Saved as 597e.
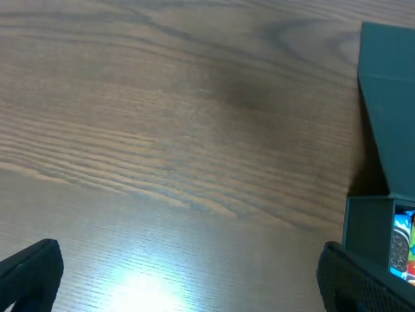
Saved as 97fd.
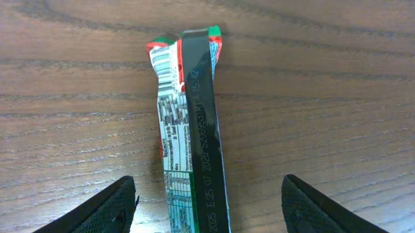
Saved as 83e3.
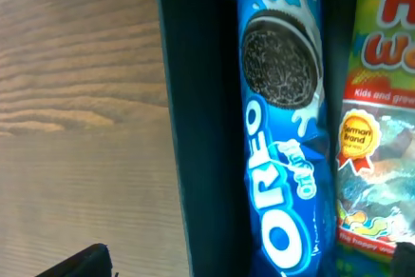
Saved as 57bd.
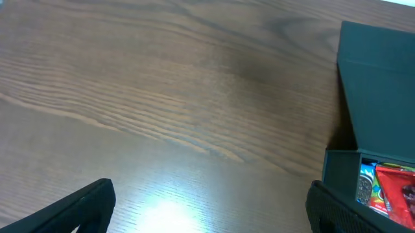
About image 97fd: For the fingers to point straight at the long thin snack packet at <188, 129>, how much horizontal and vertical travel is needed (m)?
left by 0.007 meters, up by 0.029 meters
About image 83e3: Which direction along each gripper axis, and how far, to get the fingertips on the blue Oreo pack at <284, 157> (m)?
right by 0.018 meters, up by 0.008 meters, forward by 0.064 meters
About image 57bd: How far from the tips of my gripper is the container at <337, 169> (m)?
0.300 meters
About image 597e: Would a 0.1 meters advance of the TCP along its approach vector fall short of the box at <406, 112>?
yes
